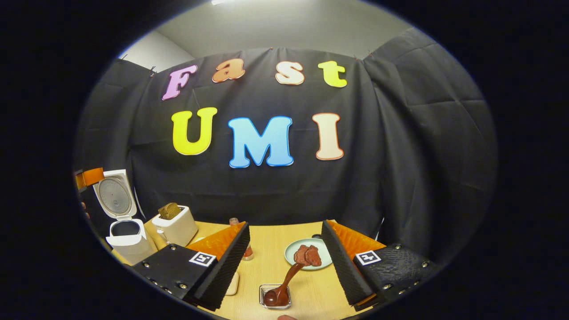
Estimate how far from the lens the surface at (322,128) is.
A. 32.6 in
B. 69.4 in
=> A
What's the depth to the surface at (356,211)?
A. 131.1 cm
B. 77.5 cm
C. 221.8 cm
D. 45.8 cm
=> B
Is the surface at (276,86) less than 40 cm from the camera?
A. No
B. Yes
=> A
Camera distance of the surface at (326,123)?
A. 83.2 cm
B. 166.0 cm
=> A
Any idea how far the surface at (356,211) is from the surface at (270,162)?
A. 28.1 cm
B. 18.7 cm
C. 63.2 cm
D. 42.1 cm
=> C
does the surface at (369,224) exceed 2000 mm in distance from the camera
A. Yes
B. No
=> B
